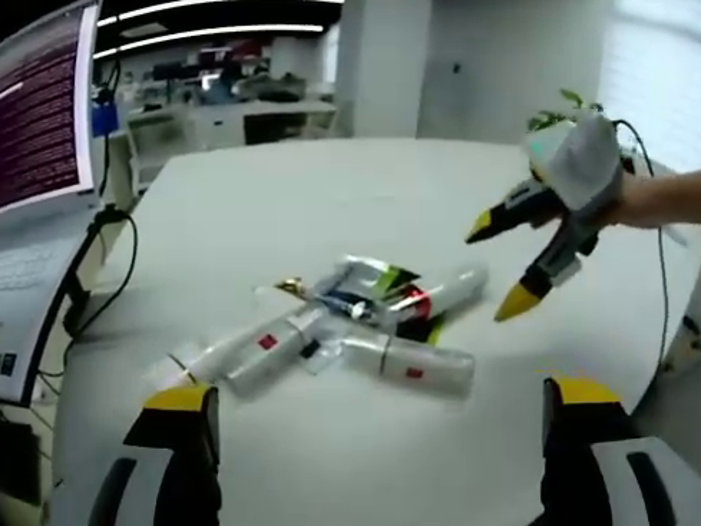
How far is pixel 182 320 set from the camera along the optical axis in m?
0.318

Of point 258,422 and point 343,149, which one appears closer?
point 258,422

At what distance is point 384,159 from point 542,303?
0.684 m

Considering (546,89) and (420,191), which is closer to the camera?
(420,191)

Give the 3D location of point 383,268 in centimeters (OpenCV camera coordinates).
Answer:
(4.5, 0.8, 41.2)

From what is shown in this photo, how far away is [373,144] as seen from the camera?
1089 mm

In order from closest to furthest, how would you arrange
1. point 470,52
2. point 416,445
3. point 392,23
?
point 416,445
point 392,23
point 470,52

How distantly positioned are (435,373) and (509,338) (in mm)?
121

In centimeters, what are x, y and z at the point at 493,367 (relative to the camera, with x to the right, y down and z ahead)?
(14.5, 11.0, 27.7)

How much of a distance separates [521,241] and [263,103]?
9.520 ft

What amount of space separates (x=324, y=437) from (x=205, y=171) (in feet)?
2.603

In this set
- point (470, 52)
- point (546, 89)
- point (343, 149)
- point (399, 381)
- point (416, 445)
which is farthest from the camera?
point (470, 52)

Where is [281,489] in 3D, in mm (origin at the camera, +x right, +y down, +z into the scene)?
(-56, 170, 179)

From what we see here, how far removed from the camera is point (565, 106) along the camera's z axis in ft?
6.221

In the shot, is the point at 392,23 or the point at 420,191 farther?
the point at 392,23

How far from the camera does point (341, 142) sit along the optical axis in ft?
3.571

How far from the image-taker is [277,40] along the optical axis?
4.783 meters

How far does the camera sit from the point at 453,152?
3.573 ft

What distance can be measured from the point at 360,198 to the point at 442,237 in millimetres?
206

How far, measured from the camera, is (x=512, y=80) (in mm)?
2303

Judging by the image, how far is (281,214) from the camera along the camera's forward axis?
0.551m

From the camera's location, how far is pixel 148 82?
153.25 inches

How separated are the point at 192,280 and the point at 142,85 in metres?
5.951
